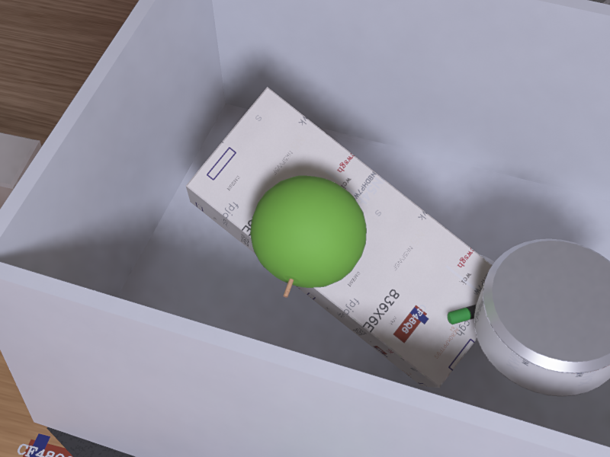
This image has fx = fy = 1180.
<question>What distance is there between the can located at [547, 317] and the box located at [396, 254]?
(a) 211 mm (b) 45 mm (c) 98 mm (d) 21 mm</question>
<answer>c</answer>
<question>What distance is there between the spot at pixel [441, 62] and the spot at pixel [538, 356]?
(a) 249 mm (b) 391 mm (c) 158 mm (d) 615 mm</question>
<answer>a</answer>
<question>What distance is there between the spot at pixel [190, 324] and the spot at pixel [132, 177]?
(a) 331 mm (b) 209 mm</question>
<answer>b</answer>
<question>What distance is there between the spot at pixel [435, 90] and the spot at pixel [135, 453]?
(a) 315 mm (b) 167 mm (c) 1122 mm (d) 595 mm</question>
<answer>a</answer>
